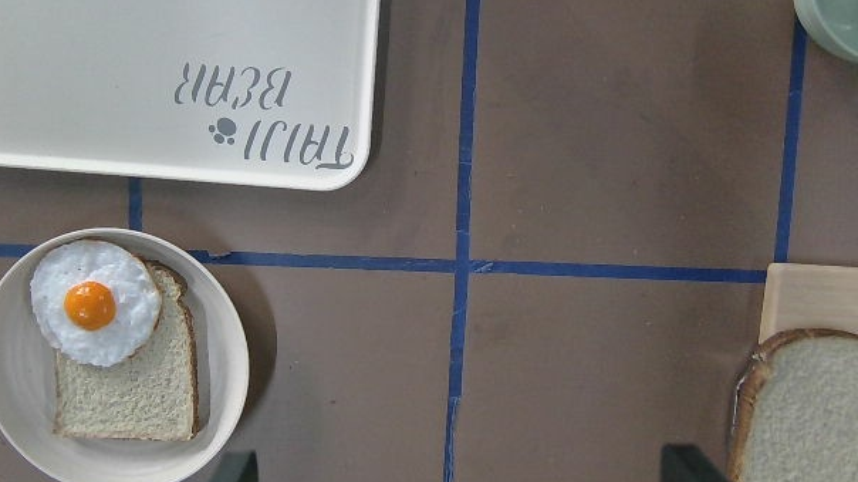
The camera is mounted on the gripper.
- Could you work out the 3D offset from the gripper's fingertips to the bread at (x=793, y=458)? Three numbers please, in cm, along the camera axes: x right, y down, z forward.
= (27.6, 11.6, 32.9)
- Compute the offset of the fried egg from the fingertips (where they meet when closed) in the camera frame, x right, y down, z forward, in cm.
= (-22.9, -0.7, 30.3)
